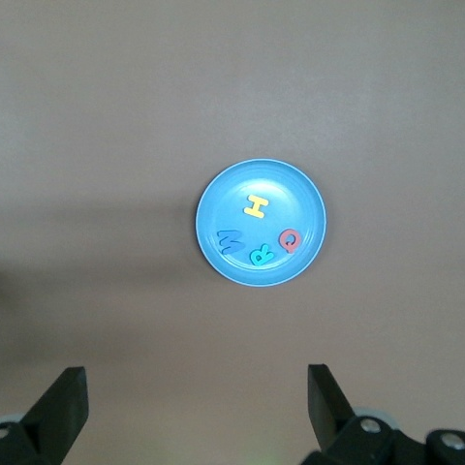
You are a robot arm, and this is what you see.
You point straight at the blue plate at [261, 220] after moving 7.4 cm right and 3.2 cm up.
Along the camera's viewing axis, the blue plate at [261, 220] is 58.6 cm out.
